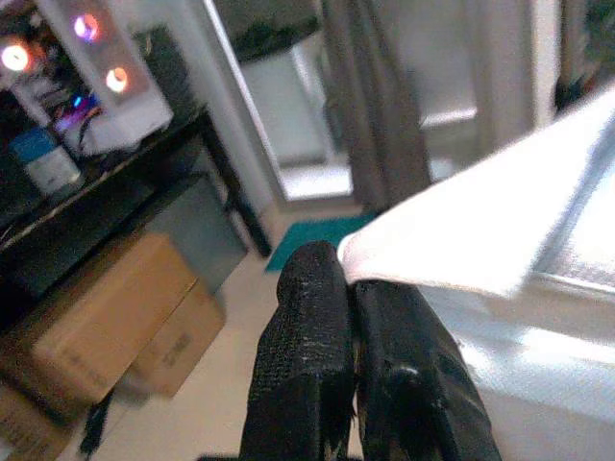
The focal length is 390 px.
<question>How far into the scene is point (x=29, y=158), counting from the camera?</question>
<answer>99.4 cm</answer>
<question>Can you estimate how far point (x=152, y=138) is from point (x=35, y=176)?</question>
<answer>32.1 cm</answer>
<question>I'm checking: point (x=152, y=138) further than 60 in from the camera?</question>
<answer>no</answer>
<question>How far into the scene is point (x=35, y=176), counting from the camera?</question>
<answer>100.8 cm</answer>
